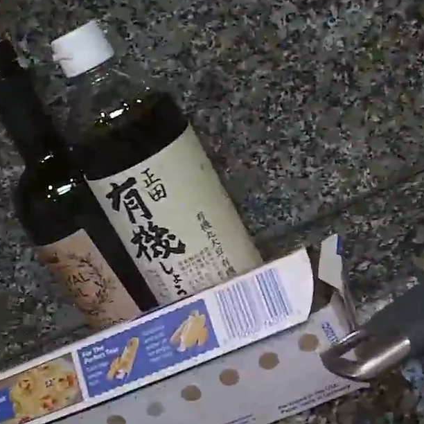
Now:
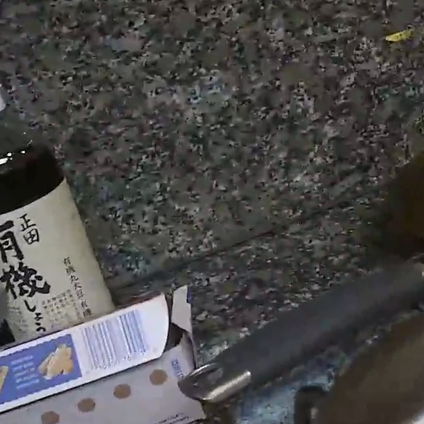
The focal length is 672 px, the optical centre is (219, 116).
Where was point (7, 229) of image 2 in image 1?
[130, 187]
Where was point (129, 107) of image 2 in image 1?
[259, 40]
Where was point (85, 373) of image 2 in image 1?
[223, 343]
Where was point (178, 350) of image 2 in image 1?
[328, 311]
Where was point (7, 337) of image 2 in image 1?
[148, 303]
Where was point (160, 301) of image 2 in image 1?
[301, 256]
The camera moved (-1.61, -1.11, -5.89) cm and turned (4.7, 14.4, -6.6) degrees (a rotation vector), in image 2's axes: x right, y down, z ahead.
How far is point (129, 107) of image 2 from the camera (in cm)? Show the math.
Same point in image 1: (259, 40)
Lens distortion: small
Without the rotation = (259, 40) rotated by (-4.7, -14.4, 6.6) degrees = (94, 90)
Disparity in x = 94 - 129 = -35 px
Pixels from centre = 94 - 219 = -125 px
Depth = (focal length * move right - pixels from centre * move ahead) / disparity = (672 * (-1.61) - (-125) * (-5.89)) / (-35) = (-1081.92 - 736.25) / (-35) = -1818.17 / (-35) = 51.9 cm
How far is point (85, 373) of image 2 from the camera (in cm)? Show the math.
Same point in image 1: (223, 343)
Lens distortion: too large to triangulate
Depth by eye ~ 33.8 cm
